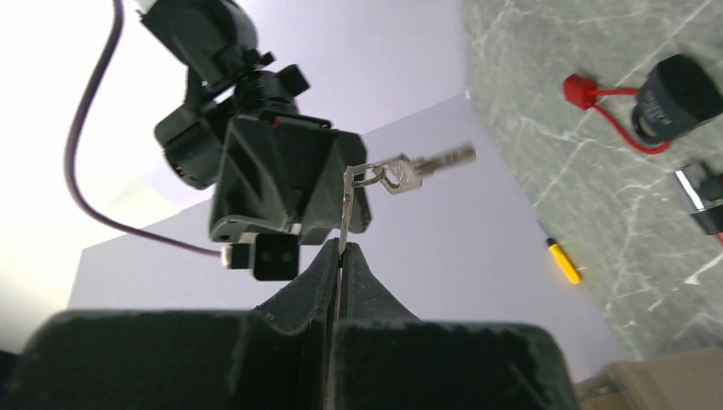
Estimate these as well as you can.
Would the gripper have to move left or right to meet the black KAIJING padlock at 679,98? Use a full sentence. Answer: Relative to my fingers, the black KAIJING padlock at 679,98 is on my right.
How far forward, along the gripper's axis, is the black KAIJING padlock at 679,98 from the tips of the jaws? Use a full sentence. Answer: Ignoring sideways offset, the black KAIJING padlock at 679,98 is ahead of the fingertips along the tool axis by 16.3 cm.
